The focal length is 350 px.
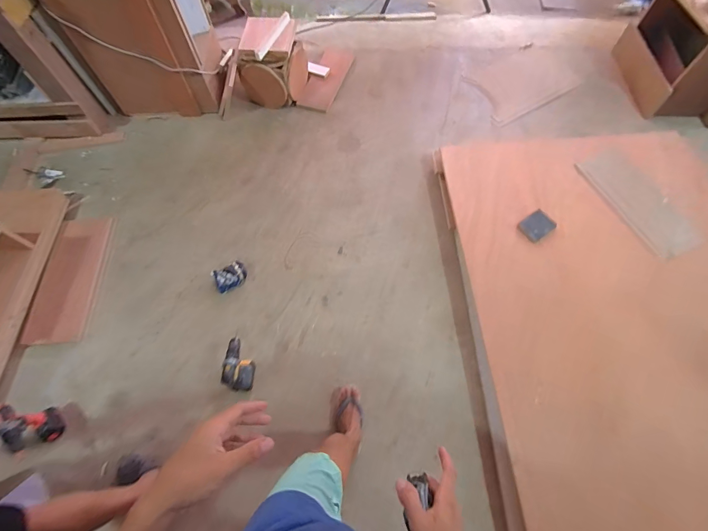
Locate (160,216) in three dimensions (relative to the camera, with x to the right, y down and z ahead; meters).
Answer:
(-0.990, -0.253, 1.804)

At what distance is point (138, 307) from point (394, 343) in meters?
1.18

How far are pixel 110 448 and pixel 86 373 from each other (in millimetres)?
341

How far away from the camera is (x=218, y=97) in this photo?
2.11 m

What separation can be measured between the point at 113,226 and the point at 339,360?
132.7 centimetres

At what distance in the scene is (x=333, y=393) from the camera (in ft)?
4.60

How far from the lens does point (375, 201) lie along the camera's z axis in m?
1.82

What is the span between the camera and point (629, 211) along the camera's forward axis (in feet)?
5.47

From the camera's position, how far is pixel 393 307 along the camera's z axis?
1583mm

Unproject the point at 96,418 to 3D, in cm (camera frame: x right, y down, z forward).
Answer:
(-104.5, 62.2, 143.4)

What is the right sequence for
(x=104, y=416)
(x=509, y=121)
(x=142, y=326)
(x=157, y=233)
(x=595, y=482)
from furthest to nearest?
(x=509, y=121) > (x=157, y=233) > (x=142, y=326) > (x=104, y=416) > (x=595, y=482)

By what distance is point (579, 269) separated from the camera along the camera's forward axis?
1586 millimetres

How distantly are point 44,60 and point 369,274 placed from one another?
189.0 cm

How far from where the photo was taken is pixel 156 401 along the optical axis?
1.46m

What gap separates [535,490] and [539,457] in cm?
10.3

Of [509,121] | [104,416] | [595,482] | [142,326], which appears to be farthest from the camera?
[509,121]

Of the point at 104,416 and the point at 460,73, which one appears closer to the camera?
the point at 104,416

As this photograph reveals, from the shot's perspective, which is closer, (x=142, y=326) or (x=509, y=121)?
(x=142, y=326)

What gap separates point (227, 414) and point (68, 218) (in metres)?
1.84

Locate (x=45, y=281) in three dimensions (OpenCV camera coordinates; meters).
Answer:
(-1.429, 0.072, 1.635)

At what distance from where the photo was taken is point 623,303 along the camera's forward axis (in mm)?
1515

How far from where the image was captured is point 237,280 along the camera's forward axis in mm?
1613
